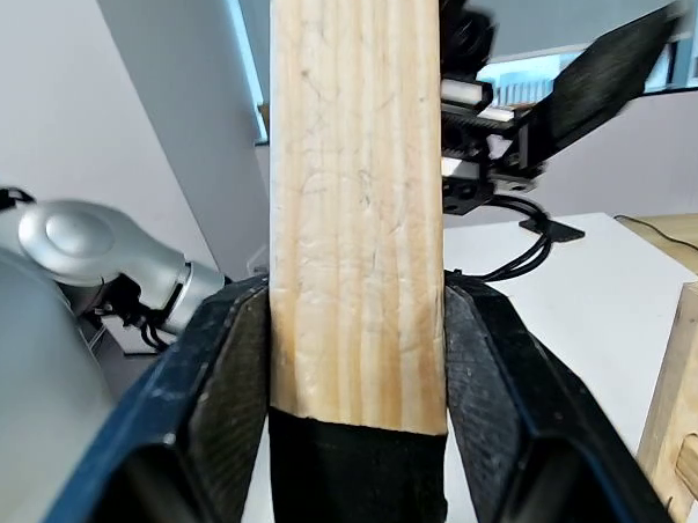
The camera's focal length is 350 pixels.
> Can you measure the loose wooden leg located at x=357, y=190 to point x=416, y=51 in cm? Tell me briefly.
Somewhere around 3.5 cm.
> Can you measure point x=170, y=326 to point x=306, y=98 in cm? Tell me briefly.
Somewhere around 28.7 cm.
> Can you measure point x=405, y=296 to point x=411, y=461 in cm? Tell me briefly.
Somewhere around 3.7 cm.
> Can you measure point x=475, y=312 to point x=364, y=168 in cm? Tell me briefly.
Somewhere around 4.1 cm.
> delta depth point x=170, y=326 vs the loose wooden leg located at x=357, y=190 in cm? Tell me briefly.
Just about 22.9 cm.
